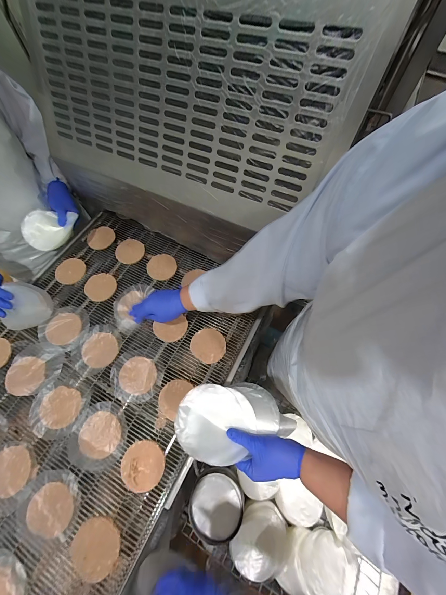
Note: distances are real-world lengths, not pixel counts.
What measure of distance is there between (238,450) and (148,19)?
72.9cm

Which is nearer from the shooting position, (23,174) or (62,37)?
(62,37)

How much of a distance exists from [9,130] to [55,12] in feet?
0.996

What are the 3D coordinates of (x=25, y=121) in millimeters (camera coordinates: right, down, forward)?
(-541, -482, 612)

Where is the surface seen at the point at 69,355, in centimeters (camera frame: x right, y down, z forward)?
(-37.8, 14.3, 55.3)

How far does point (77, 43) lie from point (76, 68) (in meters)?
0.039

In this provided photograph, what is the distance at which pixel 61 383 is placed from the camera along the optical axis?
1.716 ft

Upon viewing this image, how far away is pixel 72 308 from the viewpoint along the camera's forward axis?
607 mm

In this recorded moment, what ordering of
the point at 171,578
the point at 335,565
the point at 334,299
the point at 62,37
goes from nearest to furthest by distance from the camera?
the point at 334,299 < the point at 171,578 < the point at 62,37 < the point at 335,565

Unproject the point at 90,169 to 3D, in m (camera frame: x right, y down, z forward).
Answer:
(-0.330, -0.318, 0.559)

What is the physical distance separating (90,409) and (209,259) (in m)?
0.464

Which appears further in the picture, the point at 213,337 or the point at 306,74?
the point at 213,337

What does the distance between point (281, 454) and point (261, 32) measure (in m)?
0.635

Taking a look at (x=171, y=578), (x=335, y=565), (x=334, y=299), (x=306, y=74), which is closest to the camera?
(x=334, y=299)

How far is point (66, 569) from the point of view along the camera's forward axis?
388mm

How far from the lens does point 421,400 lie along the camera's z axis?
14.7 centimetres

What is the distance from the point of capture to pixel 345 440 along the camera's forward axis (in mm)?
222

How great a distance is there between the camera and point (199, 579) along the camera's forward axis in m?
0.376

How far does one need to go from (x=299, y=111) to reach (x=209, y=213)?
0.220 metres

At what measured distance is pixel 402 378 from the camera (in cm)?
16.0

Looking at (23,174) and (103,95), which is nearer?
(103,95)

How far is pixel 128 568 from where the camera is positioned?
0.389m

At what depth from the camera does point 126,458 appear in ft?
1.494
